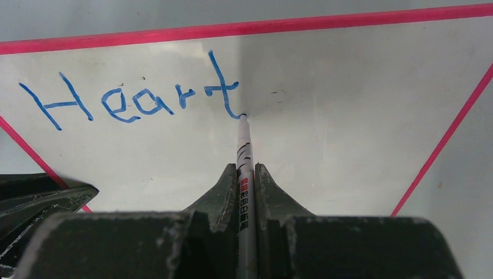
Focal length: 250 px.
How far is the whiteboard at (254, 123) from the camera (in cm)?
19.2
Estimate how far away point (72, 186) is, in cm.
23.1
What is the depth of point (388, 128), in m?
0.200
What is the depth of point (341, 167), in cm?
22.9
